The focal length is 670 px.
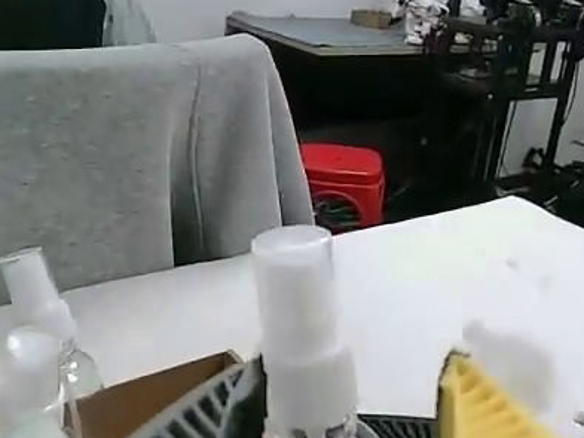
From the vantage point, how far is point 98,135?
1.613 ft

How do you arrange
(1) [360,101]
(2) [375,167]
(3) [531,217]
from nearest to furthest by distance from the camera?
(3) [531,217], (2) [375,167], (1) [360,101]

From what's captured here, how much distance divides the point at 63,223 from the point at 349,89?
169.6cm

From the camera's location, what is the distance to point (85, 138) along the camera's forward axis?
19.17 inches

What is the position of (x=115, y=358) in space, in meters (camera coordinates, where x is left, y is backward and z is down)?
(0.120, -0.459, 0.095)

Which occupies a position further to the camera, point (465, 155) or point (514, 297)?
point (465, 155)

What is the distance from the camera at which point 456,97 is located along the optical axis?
201.9 cm

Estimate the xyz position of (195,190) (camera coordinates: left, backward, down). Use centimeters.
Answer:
(8.3, -58.4, -2.4)

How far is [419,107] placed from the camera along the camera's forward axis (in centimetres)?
213.5

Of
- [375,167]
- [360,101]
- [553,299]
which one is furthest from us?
[360,101]

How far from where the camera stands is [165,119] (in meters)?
0.521

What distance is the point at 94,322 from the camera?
49.8cm

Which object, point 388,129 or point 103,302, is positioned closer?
point 103,302

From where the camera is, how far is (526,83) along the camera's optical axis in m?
1.842

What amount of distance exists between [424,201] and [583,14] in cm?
72.3

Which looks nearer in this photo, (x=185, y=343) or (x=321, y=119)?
(x=185, y=343)

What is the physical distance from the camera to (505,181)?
2368 mm

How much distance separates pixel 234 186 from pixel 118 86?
0.136 meters

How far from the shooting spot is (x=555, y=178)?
2.281 meters

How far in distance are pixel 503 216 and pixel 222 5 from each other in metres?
1.661

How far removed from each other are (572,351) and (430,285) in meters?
0.127

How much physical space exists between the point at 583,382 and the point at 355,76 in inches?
68.09

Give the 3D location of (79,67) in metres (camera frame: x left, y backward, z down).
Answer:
(0.145, -0.470, -0.104)
